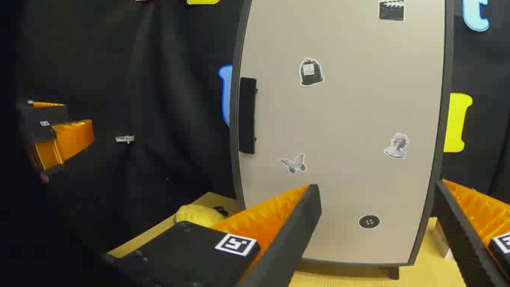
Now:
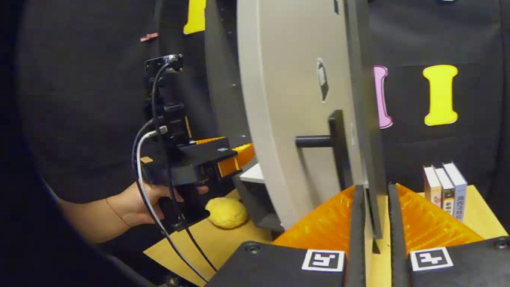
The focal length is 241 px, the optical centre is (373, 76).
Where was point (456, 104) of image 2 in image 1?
[465, 133]
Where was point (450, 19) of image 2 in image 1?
[473, 49]
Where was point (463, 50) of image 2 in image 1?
[479, 82]
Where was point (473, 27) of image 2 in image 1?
[491, 60]
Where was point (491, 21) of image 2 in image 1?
[508, 57]
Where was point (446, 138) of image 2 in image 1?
[451, 166]
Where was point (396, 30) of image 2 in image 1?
hidden
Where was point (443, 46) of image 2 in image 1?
[462, 74]
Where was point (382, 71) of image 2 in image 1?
hidden
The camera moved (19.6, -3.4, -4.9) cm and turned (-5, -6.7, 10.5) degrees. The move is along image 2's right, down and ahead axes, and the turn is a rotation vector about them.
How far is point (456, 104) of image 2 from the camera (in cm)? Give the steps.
Match in image 1: (465, 133)
Lens distortion: too large to triangulate
Depth ~ 105.7 cm
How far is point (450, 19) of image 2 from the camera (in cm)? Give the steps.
Match in image 1: (473, 49)
Lens distortion: too large to triangulate
Depth ~ 103.1 cm
